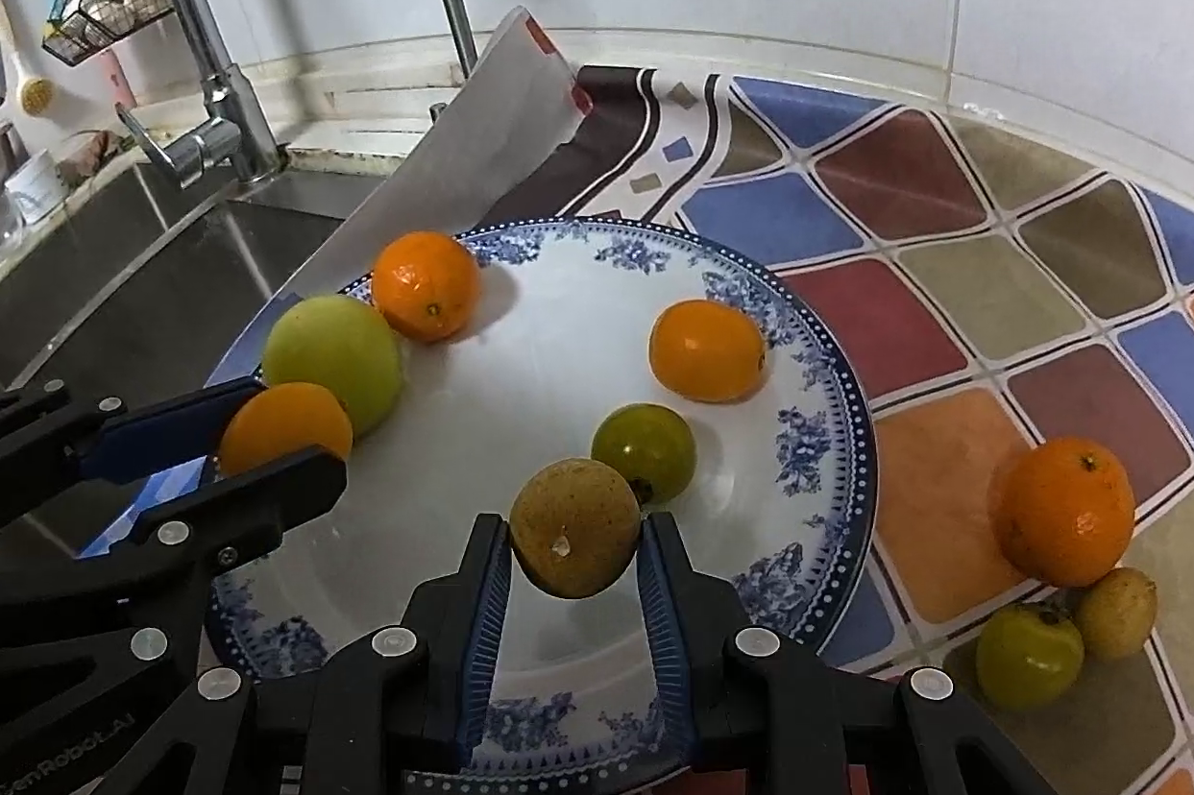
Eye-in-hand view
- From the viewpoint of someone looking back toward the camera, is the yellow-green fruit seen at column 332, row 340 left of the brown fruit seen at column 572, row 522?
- No
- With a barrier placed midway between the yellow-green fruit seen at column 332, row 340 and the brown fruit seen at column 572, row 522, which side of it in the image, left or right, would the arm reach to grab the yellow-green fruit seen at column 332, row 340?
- Left
